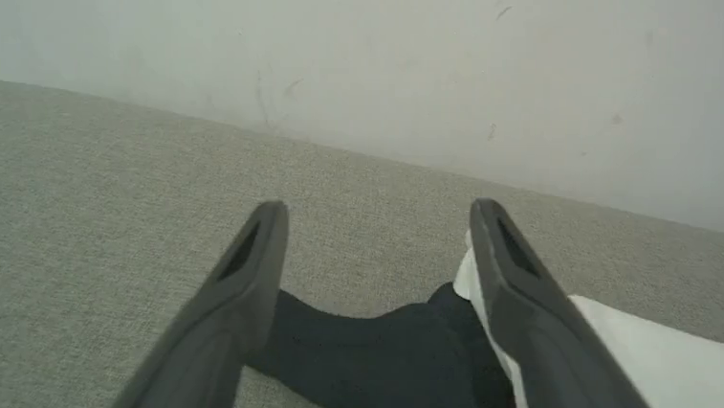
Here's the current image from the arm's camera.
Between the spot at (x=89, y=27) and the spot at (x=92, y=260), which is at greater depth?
the spot at (x=89, y=27)

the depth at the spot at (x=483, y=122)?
20.3 inches

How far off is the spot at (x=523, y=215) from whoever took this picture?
14.4 inches

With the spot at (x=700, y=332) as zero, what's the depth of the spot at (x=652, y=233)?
4.2 inches

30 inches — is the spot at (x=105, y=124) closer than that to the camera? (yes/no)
yes

